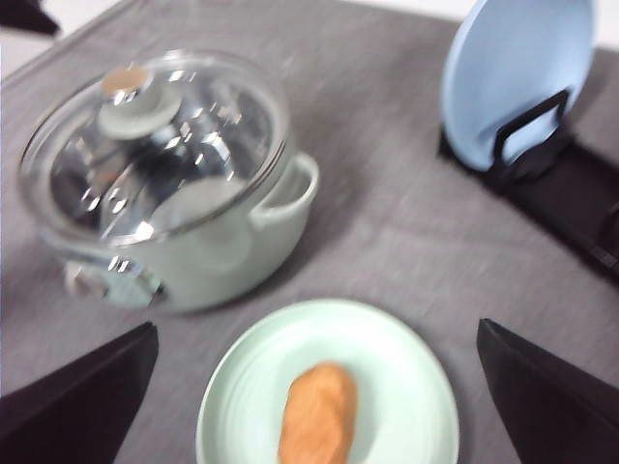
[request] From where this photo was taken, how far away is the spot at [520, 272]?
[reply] 42.2 centimetres.
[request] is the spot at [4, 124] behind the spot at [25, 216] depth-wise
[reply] Yes.
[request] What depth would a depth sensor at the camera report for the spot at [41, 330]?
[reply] 44.8 centimetres.
